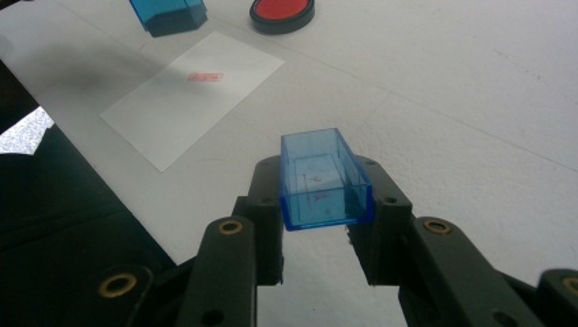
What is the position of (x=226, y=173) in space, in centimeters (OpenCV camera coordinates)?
(-4.5, 0.8, 22.0)

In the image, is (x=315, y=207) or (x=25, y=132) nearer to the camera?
(x=315, y=207)

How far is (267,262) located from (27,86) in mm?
387

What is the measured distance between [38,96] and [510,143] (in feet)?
1.414

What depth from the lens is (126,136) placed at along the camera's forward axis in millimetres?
257

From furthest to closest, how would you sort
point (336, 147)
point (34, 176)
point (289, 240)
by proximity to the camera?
point (34, 176)
point (289, 240)
point (336, 147)

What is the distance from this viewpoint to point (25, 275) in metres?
0.194

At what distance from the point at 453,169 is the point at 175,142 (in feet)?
0.685

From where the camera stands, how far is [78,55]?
34.0 cm

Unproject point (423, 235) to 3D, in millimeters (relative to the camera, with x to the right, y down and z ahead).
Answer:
(31, 17, 68)

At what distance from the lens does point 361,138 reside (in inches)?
8.55

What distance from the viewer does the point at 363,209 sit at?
0.259ft

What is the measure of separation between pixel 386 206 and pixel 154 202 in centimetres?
18.9

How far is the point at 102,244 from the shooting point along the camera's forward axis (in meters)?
0.213

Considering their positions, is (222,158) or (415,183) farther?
(222,158)

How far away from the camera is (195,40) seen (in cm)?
31.9

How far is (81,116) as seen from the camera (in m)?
0.282

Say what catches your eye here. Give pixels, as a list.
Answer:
- clear blue stamp cap (323, 180)
